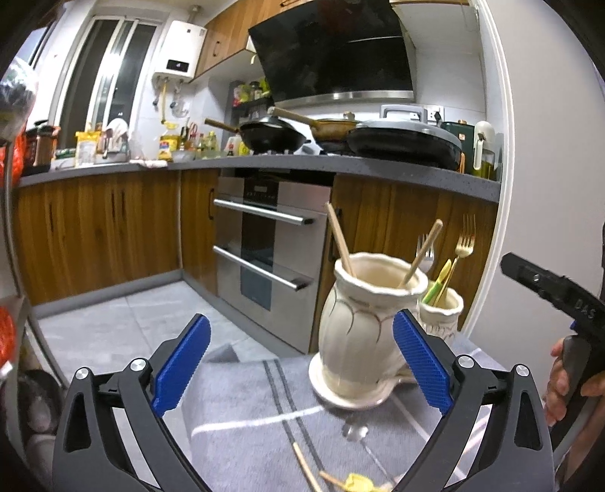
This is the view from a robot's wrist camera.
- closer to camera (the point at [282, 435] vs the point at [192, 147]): the point at [282, 435]
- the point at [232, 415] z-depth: 186mm
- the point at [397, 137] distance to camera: 451mm
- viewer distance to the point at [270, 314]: 905mm
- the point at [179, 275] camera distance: 1433mm
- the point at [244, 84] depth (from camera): 1465mm
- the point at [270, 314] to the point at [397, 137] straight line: 764mm
